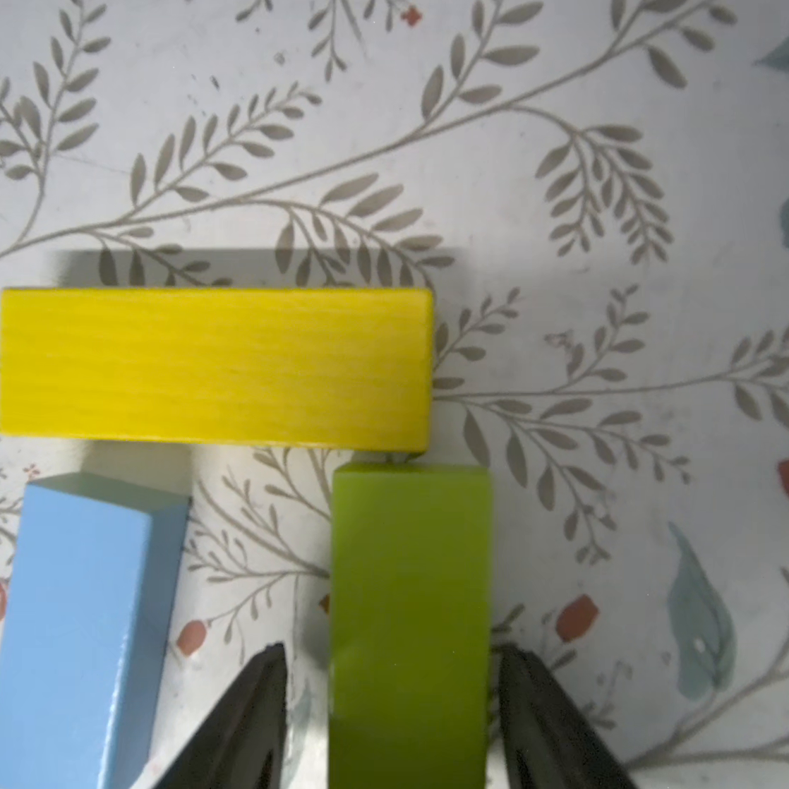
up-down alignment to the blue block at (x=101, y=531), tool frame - up 2.5 cm
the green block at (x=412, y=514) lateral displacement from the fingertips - right 0.2 cm
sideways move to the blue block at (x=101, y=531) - left 6.0 cm
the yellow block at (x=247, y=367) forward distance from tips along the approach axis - 2.3 cm
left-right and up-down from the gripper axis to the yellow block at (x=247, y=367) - left 3.0 cm, up 5.3 cm
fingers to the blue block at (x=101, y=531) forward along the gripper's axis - 1.1 cm
